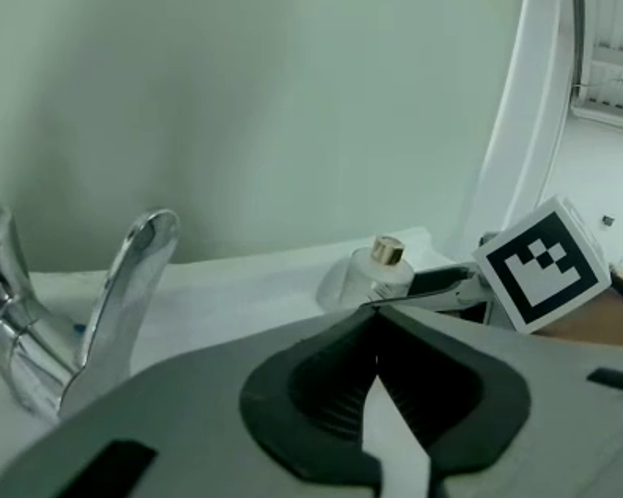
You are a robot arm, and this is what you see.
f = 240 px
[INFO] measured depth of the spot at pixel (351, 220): 20 inches
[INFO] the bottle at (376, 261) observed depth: 9 inches
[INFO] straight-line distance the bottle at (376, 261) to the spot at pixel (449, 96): 24 inches
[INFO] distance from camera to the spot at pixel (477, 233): 40 inches
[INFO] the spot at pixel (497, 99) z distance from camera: 28 inches
